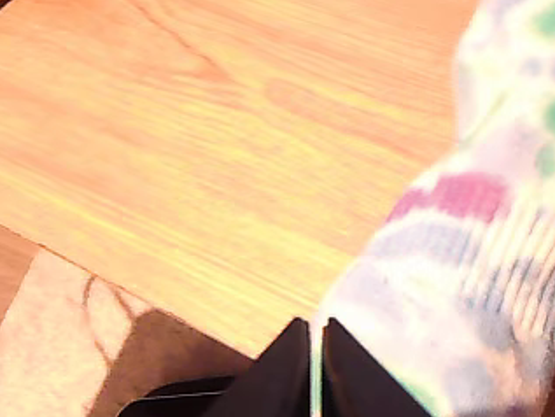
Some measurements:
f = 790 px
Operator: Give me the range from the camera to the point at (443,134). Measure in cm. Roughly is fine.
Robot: 30 cm.
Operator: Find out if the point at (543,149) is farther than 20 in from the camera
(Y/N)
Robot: N.
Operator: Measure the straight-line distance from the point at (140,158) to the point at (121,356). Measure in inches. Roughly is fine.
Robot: 34 in.
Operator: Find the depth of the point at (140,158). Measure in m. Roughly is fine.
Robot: 0.34 m.
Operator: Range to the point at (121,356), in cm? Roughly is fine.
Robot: 116 cm.
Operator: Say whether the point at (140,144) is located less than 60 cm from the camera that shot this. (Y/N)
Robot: Y.
